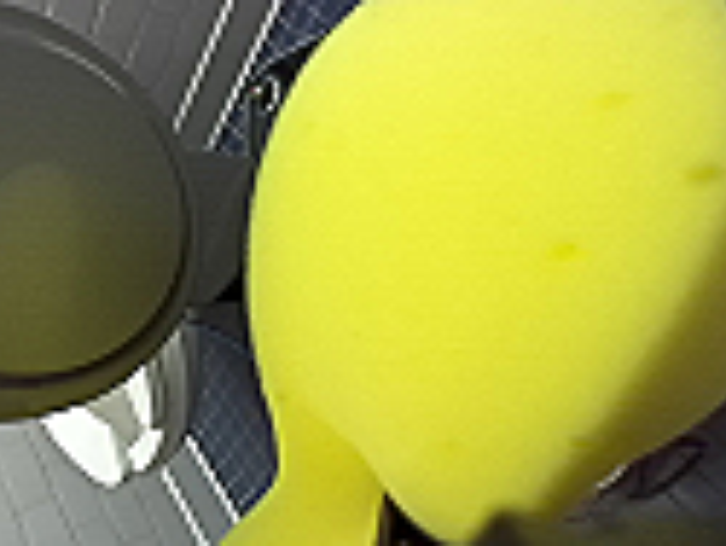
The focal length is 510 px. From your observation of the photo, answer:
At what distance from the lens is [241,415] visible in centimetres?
108.5

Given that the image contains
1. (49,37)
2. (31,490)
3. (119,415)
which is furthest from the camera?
(31,490)

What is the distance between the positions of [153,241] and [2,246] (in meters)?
0.048

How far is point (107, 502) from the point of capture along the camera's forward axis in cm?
111.1

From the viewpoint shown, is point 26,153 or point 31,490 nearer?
point 26,153

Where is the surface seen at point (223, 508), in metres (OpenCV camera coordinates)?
(-0.318, 0.537, 1.139)

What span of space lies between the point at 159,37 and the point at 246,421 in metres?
0.893

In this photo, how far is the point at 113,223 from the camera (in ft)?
0.576

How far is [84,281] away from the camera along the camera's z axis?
169mm

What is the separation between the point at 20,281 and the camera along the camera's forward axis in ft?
0.522

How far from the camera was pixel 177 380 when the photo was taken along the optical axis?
2.283 ft

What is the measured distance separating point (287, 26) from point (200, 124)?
1.140 ft

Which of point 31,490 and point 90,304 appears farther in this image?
point 31,490

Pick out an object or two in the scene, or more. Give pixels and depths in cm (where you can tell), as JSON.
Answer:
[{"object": "round grey container", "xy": [20, 217], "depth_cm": 16.1}, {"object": "sponge", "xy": [525, 246]}]

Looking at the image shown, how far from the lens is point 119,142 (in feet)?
0.578

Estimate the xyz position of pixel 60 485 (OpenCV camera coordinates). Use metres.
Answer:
(-0.673, 0.473, 1.099)

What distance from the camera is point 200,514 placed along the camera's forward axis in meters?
1.116

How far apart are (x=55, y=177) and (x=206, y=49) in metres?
1.211
